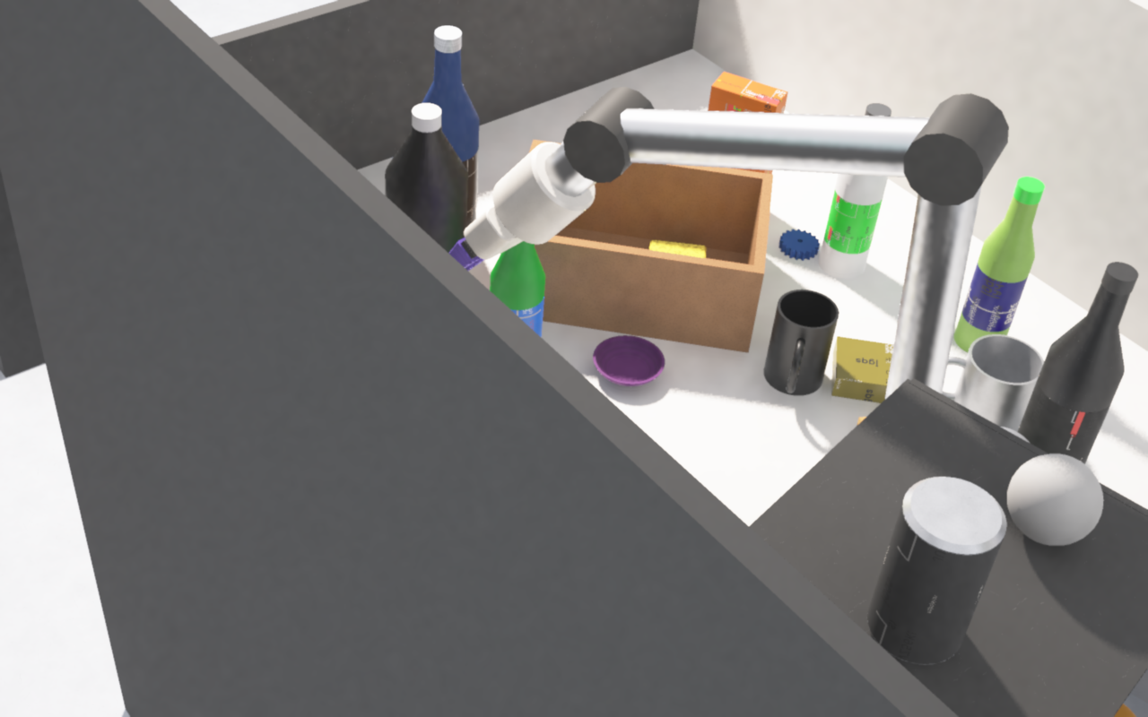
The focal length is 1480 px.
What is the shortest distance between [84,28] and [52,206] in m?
0.348

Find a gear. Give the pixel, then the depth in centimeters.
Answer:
(799,244), 188.8 centimeters

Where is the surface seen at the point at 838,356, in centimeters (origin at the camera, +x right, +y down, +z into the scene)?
(30.5, -0.3, 170.6)

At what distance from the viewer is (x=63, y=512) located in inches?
103.59

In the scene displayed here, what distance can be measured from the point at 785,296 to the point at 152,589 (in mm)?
867

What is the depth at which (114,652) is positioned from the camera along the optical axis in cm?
222.7

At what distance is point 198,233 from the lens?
120.0 centimetres

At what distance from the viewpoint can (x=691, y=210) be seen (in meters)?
1.850

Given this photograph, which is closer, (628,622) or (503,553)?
(628,622)

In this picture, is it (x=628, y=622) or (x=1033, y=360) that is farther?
(x=1033, y=360)

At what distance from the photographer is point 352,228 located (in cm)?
95.7

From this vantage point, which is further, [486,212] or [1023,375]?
[1023,375]

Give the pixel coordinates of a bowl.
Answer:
(629, 360)

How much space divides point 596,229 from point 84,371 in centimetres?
64.9

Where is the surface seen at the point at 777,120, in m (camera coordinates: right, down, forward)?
(0.167, -0.196, 1.211)

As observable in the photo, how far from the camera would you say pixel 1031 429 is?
153.1 cm

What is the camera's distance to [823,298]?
5.486 ft

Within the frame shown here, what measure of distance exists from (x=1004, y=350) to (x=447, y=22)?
81.8 centimetres

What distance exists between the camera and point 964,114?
3.680ft
